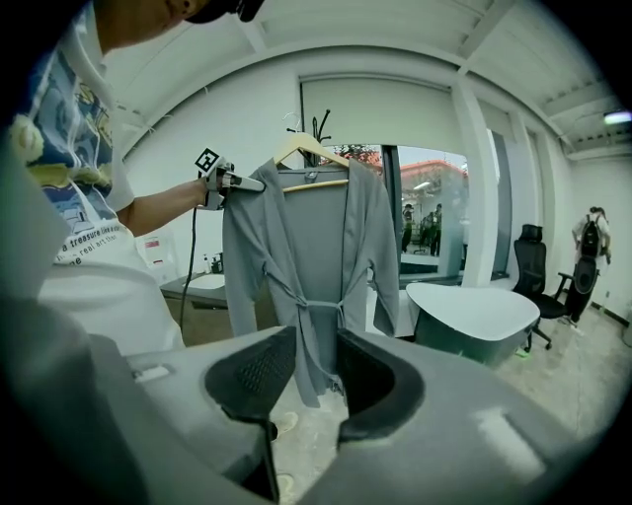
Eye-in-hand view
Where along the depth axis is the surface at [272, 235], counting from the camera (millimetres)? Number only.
369
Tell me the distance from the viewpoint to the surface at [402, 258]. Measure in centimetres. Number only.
134.8
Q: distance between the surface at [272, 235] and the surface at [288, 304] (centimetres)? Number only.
18.8
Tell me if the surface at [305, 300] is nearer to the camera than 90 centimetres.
yes
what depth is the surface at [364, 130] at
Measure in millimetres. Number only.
1016
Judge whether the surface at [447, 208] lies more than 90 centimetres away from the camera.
yes
